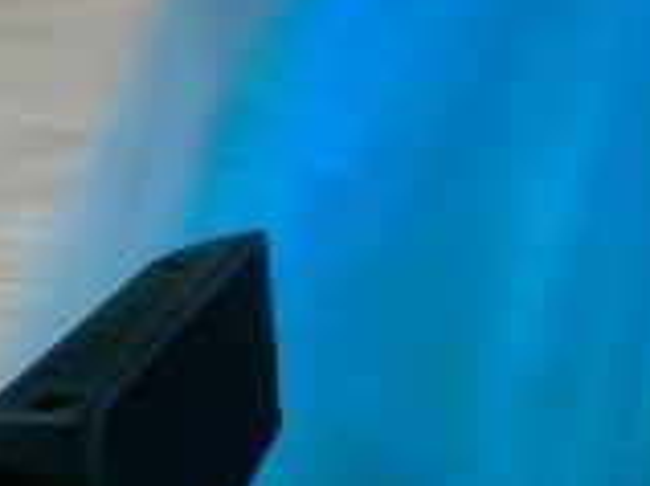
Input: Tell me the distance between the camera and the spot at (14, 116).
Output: 24.8 centimetres.
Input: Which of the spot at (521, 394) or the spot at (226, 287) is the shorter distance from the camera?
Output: The spot at (226, 287).
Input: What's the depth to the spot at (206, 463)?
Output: 8.5 centimetres.
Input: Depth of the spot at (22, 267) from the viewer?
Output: 21.6 centimetres.
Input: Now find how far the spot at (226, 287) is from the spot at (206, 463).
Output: 1.6 centimetres.
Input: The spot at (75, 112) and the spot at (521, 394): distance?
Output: 14.3 centimetres.
